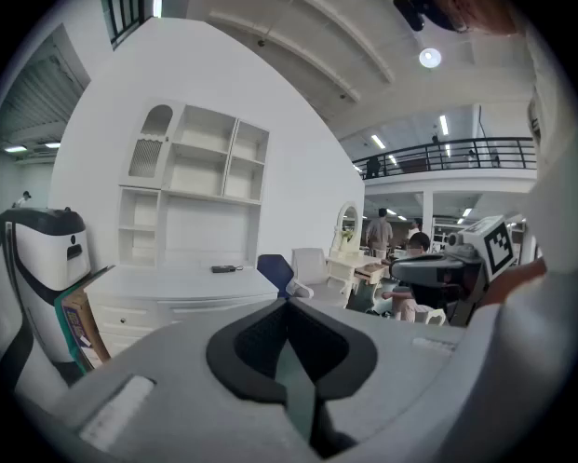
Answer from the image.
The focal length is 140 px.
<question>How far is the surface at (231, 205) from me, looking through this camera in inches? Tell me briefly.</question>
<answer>Approximately 45.7 inches.</answer>
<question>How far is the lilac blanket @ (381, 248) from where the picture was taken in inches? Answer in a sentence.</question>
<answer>I can't find the lilac blanket in this picture.</answer>
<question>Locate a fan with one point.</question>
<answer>No fan in view, so I can't say.</answer>
